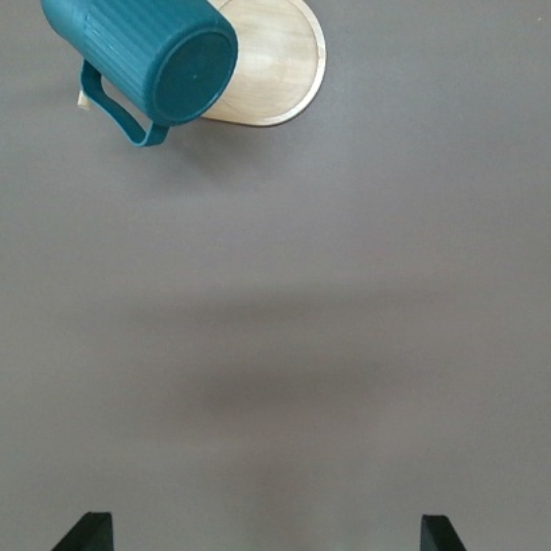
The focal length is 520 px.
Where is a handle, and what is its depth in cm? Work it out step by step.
Position in the image: (141, 137)
Endpoints: (80, 77), (158, 143)
Apparent size = √((158 - 80)² + (143 - 77)²) = 102 px
True size ≈ 7.5 cm
Depth = focal length × true size / apparent size = 520 × 7.5 / 102 = 38.2 cm
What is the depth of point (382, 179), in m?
0.583
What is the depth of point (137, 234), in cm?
59.1
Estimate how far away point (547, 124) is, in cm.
57.3
